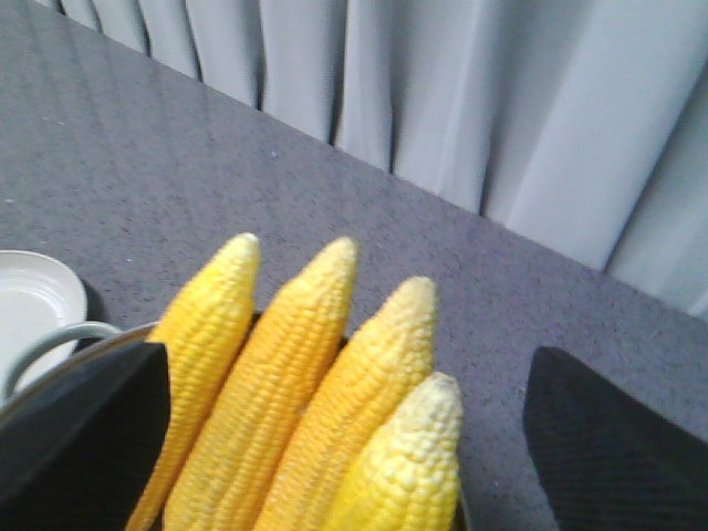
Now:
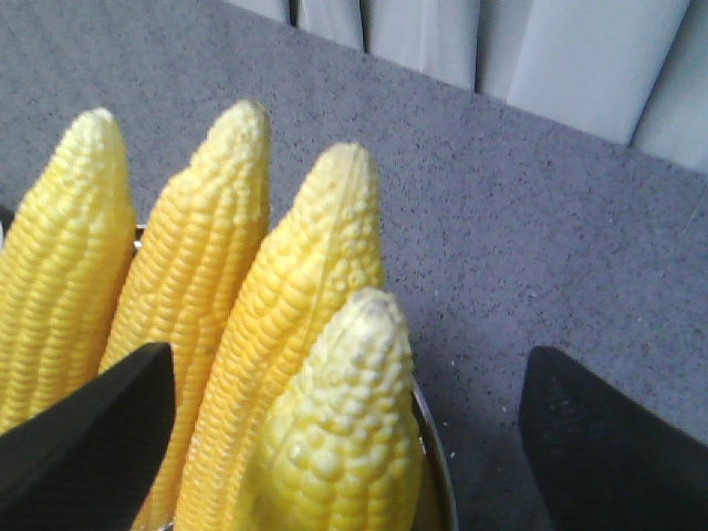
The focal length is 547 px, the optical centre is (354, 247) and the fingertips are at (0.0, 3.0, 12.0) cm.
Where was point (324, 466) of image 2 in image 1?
[406, 482]
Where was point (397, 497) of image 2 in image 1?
[445, 508]
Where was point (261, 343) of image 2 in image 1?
[350, 404]
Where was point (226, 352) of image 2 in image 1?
[320, 410]
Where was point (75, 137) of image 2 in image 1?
[233, 252]
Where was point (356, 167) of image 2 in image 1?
[427, 293]
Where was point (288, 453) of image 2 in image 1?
[382, 473]
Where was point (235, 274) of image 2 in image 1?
[324, 355]
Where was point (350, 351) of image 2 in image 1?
[428, 409]
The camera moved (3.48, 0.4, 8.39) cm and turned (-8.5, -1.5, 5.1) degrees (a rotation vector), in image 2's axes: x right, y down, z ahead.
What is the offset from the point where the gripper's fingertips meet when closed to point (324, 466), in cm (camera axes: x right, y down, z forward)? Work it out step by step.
Same point in image 1: (406, 482)
Lens distortion: small
Without the rotation = (406, 482) rotated by (8.5, 1.5, -5.1) degrees = (434, 386)
Disparity in x = 434 - 324 = 110 px
Pixels from centre = 434 - 354 = 80 px
Depth = (focal length · move right - pixels from centre · move ahead) / disparity = (547 · 3.48 - 80 · 8.39) / 110 = (1903.56 - 671.2) / 110 = 1232.36 / 110 = 11.2 cm
Right of the camera = (x - centre x) · depth / focal length = (324 - 354) · 11.2 / 547 = -0.6 cm
Down from the camera = (y - centre y) · depth / focal length = (466 - 247) · 11.2 / 547 = 4.5 cm
Offset = (right, down, depth) - fingertips = (-0.6, 4.5, 11.2) - (0.0, 3.0, 12.0) = (-0.6, 1.5, -0.8) cm
Between the fingers? maybe
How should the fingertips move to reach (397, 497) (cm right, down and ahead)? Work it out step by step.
Same point in image 1: (445, 508)
Lens distortion: small
Without the rotation = (445, 508) rotated by (8.5, 1.5, -5.1) degrees = (473, 406)
Disparity in y = 406 - 497 = -91 px
Pixels from centre = 406 - 247 = 159 px
Depth = (focal length · move down - pixels from centre · move ahead) / disparity = (547 · 0.4 - 159 · 8.39) / (-91) = (218.8 - 1334.01) / (-91) = -1115.21 / (-91) = 12.3 cm
Right of the camera = (x - centre x) · depth / focal length = (397 - 354) · 12.3 / 547 = 1.0 cm
Down from the camera = (y - centre y) · depth / focal length = (497 - 247) · 12.3 / 547 = 5.6 cm
Offset = (right, down, depth) - fingertips = (1.0, 5.6, 12.3) - (0.0, 3.0, 12.0) = (1.0, 2.6, 0.3) cm
Between the fingers? no
